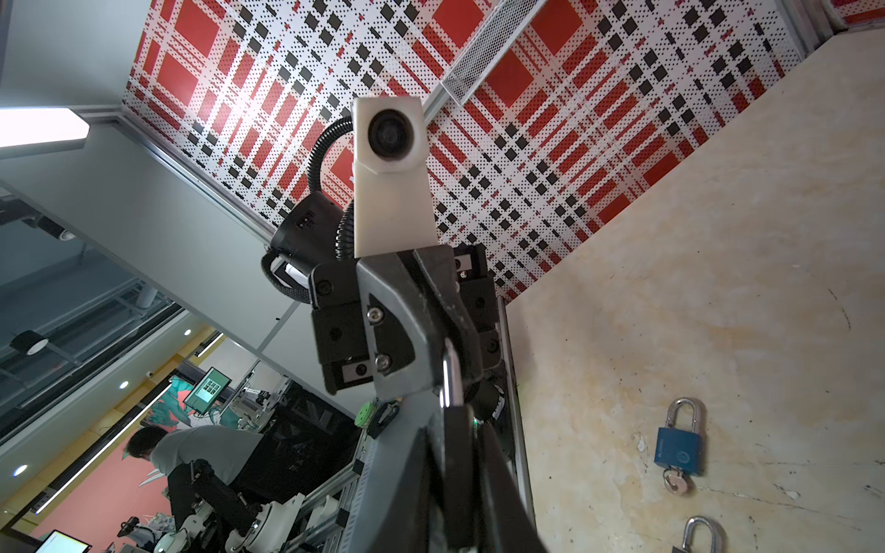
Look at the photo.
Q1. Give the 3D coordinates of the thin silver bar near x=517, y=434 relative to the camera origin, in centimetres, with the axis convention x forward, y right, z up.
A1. (48.5, 10.9, -24.1)

